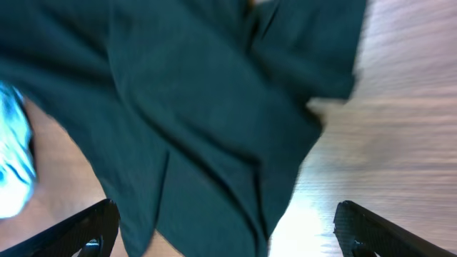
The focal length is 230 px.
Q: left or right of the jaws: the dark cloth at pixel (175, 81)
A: left
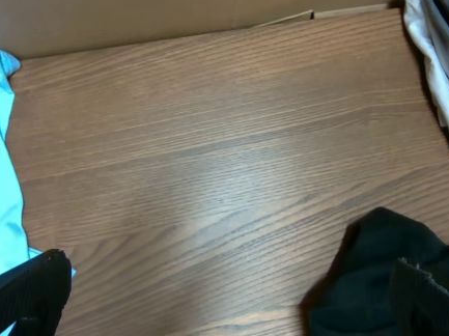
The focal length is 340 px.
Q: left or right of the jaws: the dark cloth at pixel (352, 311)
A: right
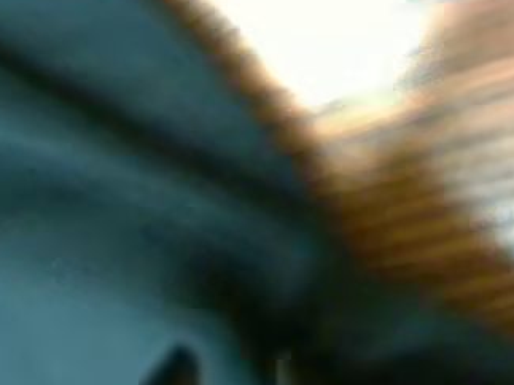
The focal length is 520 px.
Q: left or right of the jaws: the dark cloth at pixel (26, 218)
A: left
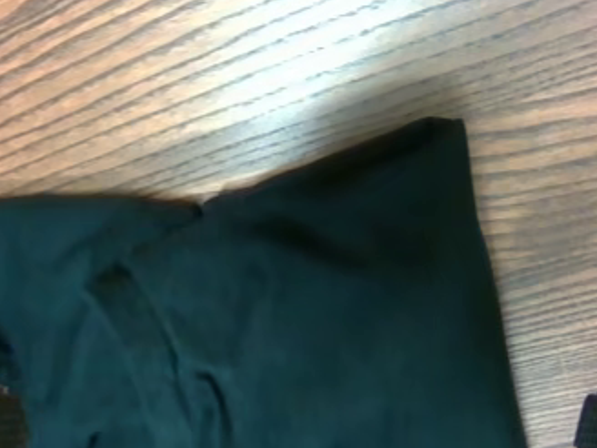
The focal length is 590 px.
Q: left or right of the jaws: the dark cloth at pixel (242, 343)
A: left
